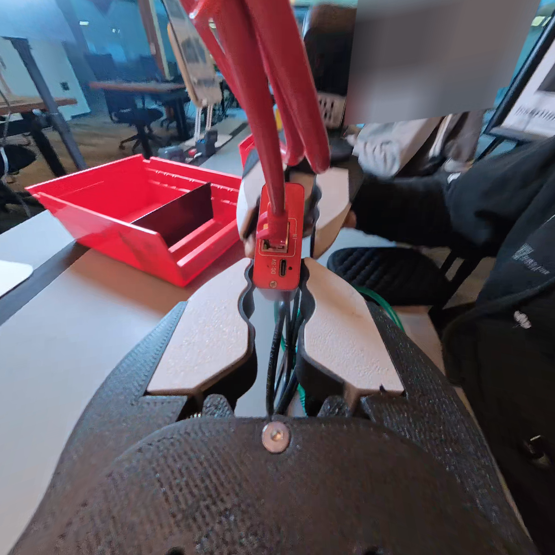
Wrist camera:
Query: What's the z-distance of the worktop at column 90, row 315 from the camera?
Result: 12.3 inches
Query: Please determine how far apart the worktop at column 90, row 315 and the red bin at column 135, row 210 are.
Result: 11.6 inches
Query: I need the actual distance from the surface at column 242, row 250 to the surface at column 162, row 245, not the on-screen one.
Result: 6.5 inches
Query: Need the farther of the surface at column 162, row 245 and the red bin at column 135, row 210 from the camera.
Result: the red bin at column 135, row 210
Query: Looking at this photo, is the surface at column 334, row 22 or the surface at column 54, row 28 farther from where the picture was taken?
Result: the surface at column 54, row 28
